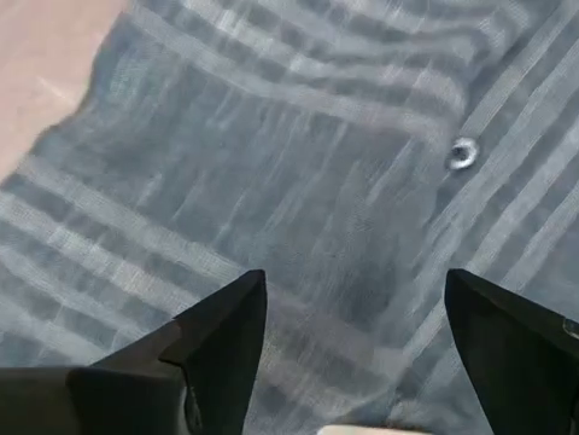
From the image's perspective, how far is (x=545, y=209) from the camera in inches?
5.87

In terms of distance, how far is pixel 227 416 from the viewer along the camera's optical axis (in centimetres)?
7.7

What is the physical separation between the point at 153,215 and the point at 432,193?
4.61 inches

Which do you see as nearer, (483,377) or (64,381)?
(64,381)

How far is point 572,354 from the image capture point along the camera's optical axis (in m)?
0.057

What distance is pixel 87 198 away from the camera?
175 millimetres

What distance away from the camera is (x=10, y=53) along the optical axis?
0.185m

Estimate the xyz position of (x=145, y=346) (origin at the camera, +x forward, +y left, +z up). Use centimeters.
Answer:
(6.6, 2.4, -2.1)

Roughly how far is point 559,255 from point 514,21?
0.099 meters

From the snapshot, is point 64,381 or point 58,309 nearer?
point 64,381

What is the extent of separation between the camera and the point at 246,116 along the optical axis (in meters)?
0.171

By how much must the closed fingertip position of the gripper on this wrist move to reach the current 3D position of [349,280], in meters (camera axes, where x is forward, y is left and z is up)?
(0.048, -0.006, -0.005)

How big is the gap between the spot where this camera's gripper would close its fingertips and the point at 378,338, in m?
0.054

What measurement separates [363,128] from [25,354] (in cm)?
17.1

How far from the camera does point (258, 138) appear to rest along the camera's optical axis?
170 millimetres

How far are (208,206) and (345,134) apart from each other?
0.215 feet

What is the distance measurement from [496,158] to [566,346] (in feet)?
0.362

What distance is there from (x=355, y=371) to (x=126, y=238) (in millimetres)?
111

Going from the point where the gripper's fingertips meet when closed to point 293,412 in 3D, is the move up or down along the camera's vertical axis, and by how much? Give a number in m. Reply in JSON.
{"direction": "down", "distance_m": 0.059}

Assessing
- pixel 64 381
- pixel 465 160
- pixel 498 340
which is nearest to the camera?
pixel 64 381

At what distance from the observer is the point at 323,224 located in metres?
0.161

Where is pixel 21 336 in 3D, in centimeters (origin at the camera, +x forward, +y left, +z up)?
(17.2, 11.3, -5.0)

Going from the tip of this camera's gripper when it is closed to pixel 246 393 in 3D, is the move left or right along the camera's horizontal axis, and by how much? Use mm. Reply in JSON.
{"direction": "left", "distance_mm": 28}

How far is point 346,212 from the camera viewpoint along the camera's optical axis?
16.0 cm

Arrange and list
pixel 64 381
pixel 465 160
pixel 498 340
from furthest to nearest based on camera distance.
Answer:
pixel 465 160
pixel 498 340
pixel 64 381

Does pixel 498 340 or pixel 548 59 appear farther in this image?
pixel 548 59

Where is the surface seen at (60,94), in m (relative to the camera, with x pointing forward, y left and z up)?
(0.181, 0.101, 0.054)
